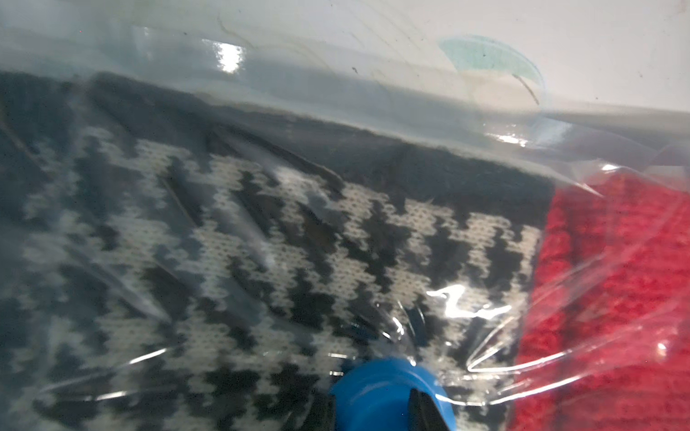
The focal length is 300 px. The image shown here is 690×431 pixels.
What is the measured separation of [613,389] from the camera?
0.333 feet

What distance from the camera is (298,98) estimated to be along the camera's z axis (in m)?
0.126

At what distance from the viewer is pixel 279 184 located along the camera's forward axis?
4.38 inches

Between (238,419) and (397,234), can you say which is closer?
(238,419)

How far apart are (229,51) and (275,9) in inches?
0.97

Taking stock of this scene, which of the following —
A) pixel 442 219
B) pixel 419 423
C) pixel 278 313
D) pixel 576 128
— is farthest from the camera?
pixel 576 128

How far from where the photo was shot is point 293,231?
10.4 cm

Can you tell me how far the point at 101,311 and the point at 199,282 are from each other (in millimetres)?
24

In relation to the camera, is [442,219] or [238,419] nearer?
[238,419]

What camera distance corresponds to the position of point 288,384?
9.3cm

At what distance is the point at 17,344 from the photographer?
84mm

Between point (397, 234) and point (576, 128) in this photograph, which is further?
point (576, 128)

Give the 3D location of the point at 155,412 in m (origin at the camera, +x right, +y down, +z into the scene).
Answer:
(-0.051, 0.050, 0.087)

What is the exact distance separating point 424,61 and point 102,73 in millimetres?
123

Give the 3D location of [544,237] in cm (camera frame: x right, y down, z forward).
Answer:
(8.2, 0.9, 11.8)

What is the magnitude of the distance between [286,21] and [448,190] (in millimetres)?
92

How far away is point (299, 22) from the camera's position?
129 mm

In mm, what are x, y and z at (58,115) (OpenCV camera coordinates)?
(-91, -30, 108)

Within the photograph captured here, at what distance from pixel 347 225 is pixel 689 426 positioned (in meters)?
0.136

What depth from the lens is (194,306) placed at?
90mm

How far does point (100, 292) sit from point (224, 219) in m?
0.035

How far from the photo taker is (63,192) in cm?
9.9

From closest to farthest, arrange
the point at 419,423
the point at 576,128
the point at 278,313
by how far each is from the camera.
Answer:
1. the point at 419,423
2. the point at 278,313
3. the point at 576,128
